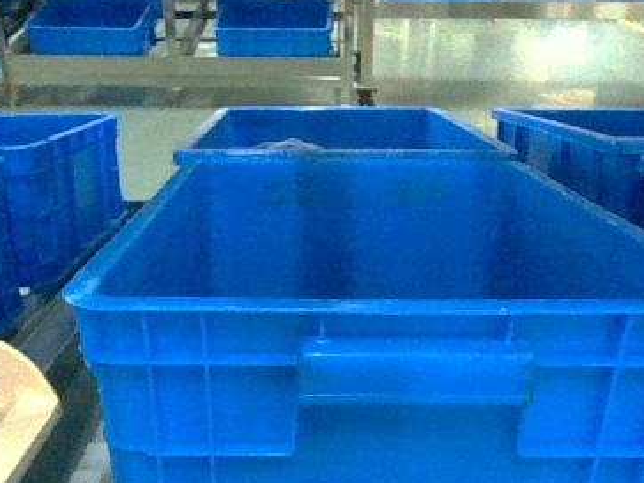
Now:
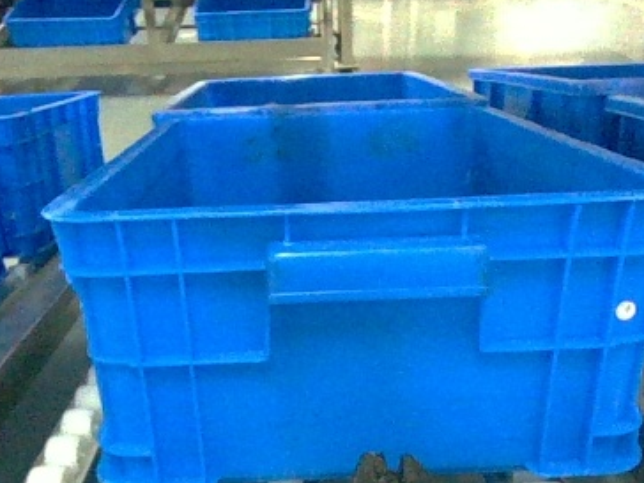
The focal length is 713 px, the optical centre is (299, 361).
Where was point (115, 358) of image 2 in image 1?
[132, 444]
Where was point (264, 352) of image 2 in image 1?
[289, 447]
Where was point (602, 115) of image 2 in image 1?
[633, 173]
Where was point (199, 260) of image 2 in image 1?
[226, 353]
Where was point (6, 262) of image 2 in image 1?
[19, 294]
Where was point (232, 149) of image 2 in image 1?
[254, 191]
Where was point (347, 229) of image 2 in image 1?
[386, 329]
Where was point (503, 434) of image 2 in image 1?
out of view
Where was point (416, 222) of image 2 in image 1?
[459, 325]
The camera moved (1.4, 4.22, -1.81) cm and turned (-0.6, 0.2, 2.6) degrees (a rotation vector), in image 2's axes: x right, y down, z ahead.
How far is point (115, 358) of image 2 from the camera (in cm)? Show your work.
Match in image 1: (132, 444)
Lens distortion: small
With the camera's turn undone = (132, 444) rotated by (0.6, -0.2, -2.6) degrees = (133, 444)
Parallax in y = 444 − 358 = 86 px
Pixels from centre = 444 − 361 = 83 px
Depth = (focal length × move down − pixels from centre × move ahead) ÷ parallax = (713 × 4.22 − 83 × (-1.81)) ÷ 86 = (3008.86 − (-150.23)) ÷ 86 = 3159.09 ÷ 86 = 36.7 cm
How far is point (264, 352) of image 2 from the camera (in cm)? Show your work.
Match in image 1: (289, 447)
Lens distortion: small
With the camera's turn undone = (289, 447) rotated by (0.6, -0.2, -2.6) degrees = (290, 440)
Parallax in y = 440 − 352 = 88 px
Pixels from centre = 440 − 361 = 79 px
Depth = (focal length × move down − pixels from centre × move ahead) ÷ parallax = (713 × 4.22 − 79 × (-1.81)) ÷ 88 = (3008.86 − (-142.99)) ÷ 88 = 3151.85 ÷ 88 = 35.8 cm
